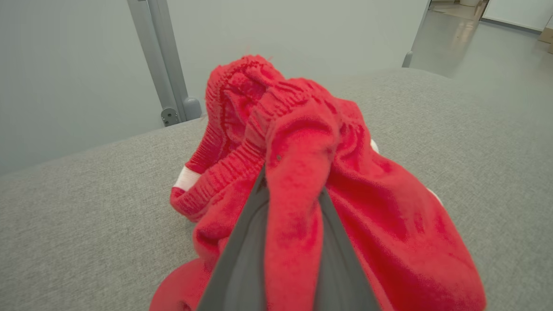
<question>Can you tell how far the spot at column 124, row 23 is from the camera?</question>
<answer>about 42.6 cm</answer>
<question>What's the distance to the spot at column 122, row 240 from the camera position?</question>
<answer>about 16.1 cm</answer>
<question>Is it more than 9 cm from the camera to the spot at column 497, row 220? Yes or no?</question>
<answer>yes</answer>
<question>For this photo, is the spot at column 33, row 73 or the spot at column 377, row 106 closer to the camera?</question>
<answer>the spot at column 377, row 106</answer>
